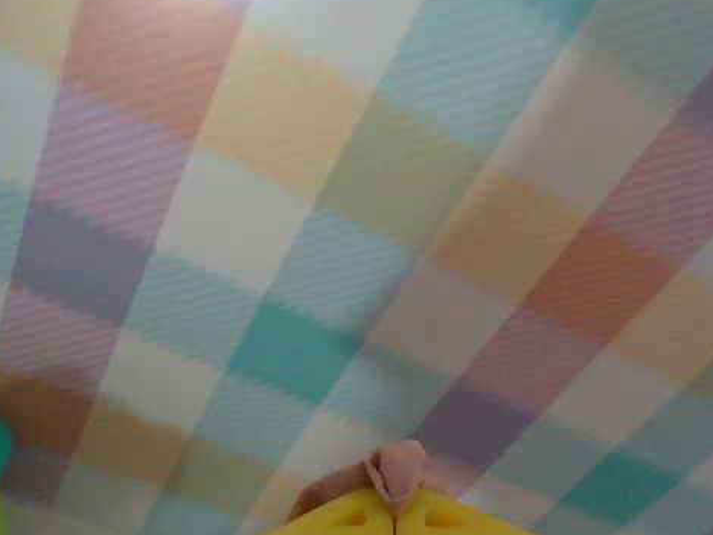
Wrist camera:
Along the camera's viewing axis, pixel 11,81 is 389 millimetres out.
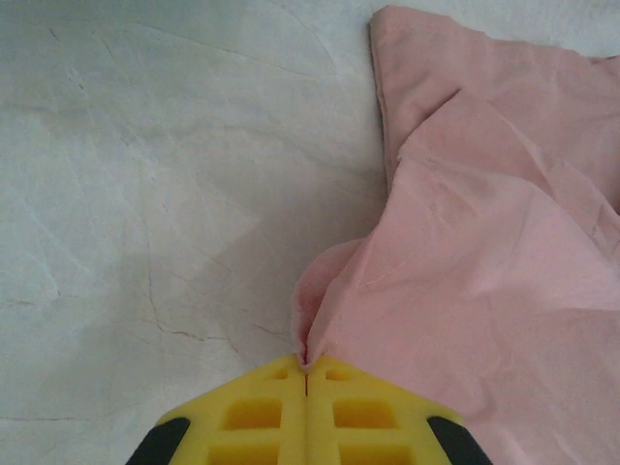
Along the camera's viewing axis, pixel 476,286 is 242 millimetres out.
